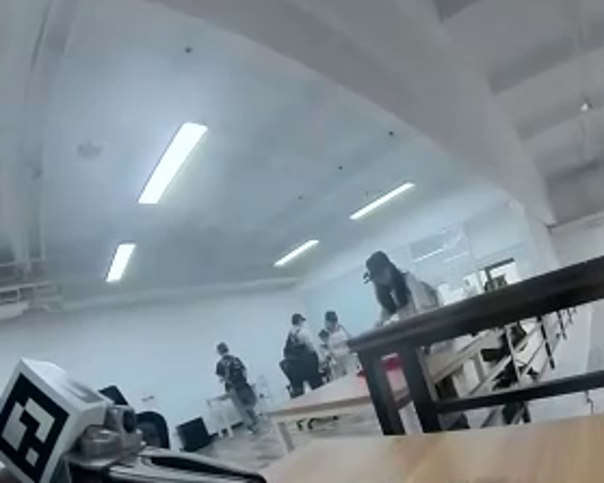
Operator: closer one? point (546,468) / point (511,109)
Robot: point (546,468)
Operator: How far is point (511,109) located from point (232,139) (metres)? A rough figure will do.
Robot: 3.7
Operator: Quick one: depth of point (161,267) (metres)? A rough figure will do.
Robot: 6.2
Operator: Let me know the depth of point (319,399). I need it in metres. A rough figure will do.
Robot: 1.6
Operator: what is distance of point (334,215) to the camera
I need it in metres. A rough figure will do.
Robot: 6.3
